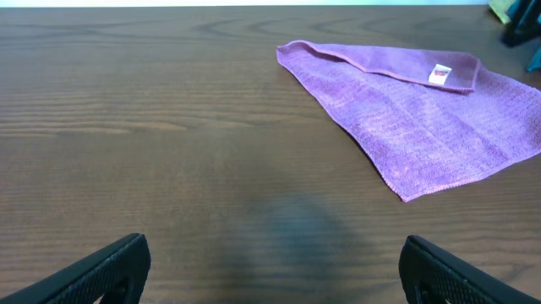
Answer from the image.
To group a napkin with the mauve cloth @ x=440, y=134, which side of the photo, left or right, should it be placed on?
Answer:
right
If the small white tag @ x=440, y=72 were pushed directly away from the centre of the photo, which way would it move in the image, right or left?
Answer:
right
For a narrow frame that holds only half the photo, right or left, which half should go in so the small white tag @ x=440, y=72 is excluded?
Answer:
left
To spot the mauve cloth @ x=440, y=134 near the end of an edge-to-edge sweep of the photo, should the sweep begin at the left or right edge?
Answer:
left
